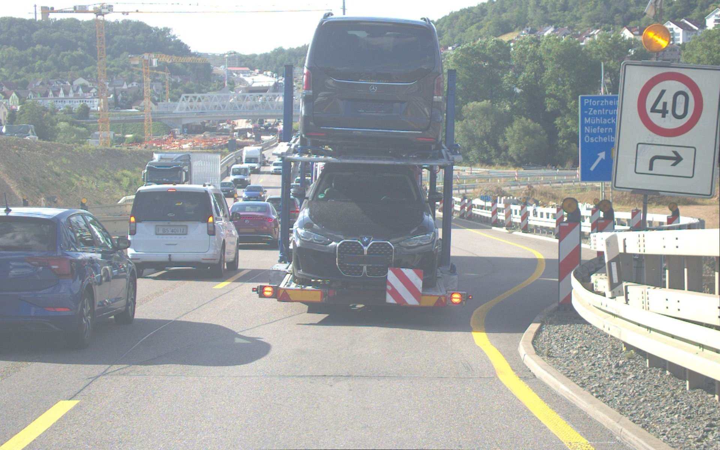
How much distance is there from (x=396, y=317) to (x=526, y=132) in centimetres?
314

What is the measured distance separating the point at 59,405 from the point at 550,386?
13.3ft

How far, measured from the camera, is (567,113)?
16.1 meters

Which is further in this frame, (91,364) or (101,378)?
(91,364)

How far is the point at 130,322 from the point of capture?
15.3 metres

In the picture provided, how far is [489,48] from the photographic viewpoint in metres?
15.9

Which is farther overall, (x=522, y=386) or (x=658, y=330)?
(x=522, y=386)

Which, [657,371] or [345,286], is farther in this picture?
[345,286]

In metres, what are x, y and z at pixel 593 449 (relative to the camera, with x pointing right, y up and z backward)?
(1.50, -1.44, -8.16)

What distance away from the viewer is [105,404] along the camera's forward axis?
9694 mm

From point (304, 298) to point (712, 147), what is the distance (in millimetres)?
5289

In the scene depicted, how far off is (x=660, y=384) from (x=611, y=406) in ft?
3.35

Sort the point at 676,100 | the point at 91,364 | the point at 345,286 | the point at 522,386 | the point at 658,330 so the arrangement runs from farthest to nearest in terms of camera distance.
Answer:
1. the point at 345,286
2. the point at 676,100
3. the point at 91,364
4. the point at 522,386
5. the point at 658,330

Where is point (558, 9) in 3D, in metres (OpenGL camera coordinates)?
(2.50, 2.60, -15.95)

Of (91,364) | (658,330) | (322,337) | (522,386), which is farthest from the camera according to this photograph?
(322,337)

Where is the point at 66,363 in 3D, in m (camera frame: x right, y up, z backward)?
(-2.78, -1.36, -12.29)

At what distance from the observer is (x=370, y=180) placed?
1729 cm

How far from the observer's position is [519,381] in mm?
11227

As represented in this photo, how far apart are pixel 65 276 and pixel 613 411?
5.61 metres

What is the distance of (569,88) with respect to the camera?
629 inches

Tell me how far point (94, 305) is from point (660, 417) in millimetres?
6089

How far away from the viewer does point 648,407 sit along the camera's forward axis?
9.50 metres

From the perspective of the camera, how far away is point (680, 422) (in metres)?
8.85
